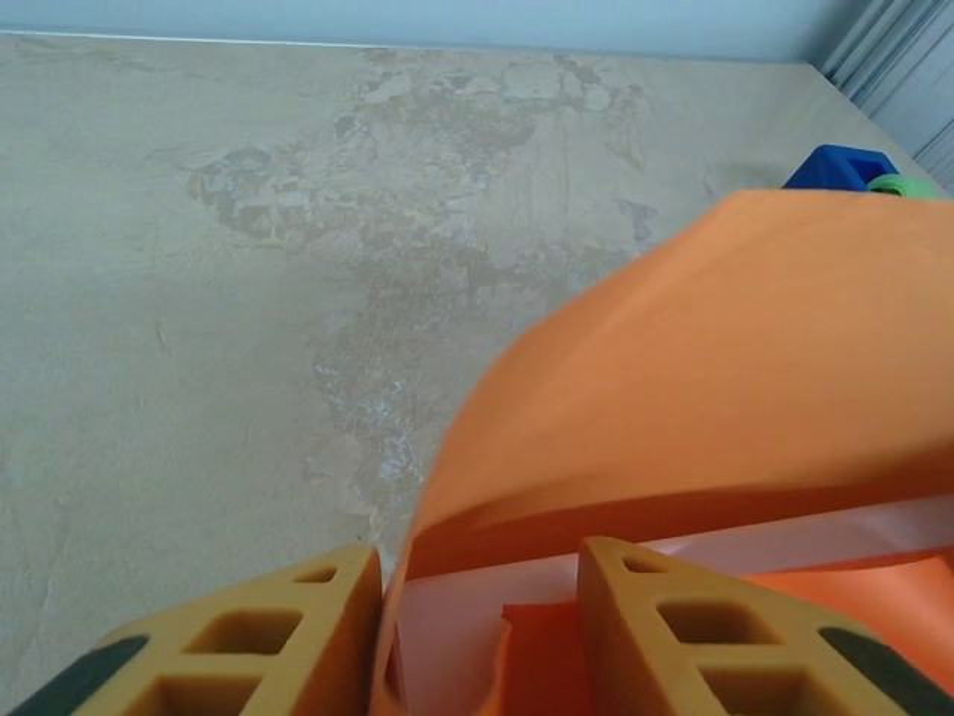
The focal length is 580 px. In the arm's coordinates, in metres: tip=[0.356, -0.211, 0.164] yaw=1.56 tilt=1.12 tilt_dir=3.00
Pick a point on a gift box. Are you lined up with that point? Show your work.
Gift box: pixel (464, 628)
Where the gripper would land if it went straight down: (476, 566)
Error right in the image ≈ -0.001 m
Error up in the image ≈ -0.009 m
Image right, in the arm's axes = (cos(yaw), sin(yaw)) = (cos(1.56), sin(1.56)) = (0.011, 1.000)
Image up, in the arm's axes = (-sin(yaw), cos(yaw)) = (-1.000, 0.011)
Move = error right × image right + error up × image up = -0.001 × (0.011, 1.000) + (-0.009) × (-1.000, 0.011) = (0.009, -0.001) m
Goal = tip + move = (0.356, -0.211) + (0.009, -0.001) = (0.365, -0.212) m
Distance to move = √(0.009² + (-0.001)²) = 0.009 m
Lined up (within 0.02 m)? 0.009 < 0.02, so yes
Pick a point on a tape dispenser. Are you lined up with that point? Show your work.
Tape dispenser: pixel (842, 167)
Where the gripper would land if it went straight down: (476, 566)
Error right in the image ≈ 0.267 m
Error up in the image ≈ 0.299 m
Image right, in the arm's axes = (cos(yaw), sin(yaw)) = (cos(1.56), sin(1.56)) = (0.011, 1.000)
Image up, in the arm's axes = (-sin(yaw), cos(yaw)) = (-1.000, 0.011)
Move = error right × image right + error up × image up = 0.267 × (0.011, 1.000) + 0.299 × (-1.000, 0.011) = (-0.296, 0.270) m
Goal = tip + move = (0.356, -0.211) + (-0.296, 0.270) = (0.060, 0.059) m
Distance to move = √((-0.296)² + 0.270²) = 0.401 m
Lined up (within 0.02 m)? 0.401 ≥ 0.02, so no
